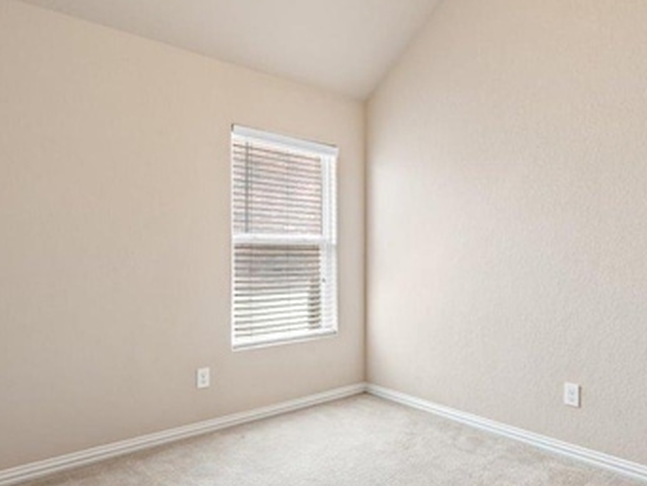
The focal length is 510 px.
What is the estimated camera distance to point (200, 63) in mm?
3205

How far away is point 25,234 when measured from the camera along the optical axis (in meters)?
2.63

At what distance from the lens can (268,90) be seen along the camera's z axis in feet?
11.5

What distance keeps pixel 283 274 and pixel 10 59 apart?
1920 mm

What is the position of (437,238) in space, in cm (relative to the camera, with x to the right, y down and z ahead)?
(79, -3, 343)

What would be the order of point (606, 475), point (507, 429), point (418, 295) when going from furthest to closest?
point (418, 295), point (507, 429), point (606, 475)

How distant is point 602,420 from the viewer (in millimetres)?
2490

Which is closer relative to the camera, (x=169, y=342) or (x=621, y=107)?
(x=621, y=107)

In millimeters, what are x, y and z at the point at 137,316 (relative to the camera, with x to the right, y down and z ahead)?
(-1024, 417, 2962)

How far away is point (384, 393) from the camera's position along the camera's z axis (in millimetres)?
3803

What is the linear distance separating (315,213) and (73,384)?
6.22 ft

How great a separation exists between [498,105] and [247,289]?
6.53 feet

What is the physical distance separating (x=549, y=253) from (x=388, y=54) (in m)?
1.83

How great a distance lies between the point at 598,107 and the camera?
2.56 m

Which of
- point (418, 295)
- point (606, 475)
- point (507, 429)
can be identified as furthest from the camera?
point (418, 295)

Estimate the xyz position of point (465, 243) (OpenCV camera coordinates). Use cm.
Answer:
(93, 1, 323)

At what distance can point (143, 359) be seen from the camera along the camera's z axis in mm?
2973

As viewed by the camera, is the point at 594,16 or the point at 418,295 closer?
the point at 594,16

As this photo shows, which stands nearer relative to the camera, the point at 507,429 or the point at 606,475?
the point at 606,475

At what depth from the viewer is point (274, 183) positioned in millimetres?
3593

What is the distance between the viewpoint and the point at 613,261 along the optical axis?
8.13 ft

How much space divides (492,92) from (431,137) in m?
0.53

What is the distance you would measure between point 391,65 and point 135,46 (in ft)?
5.67
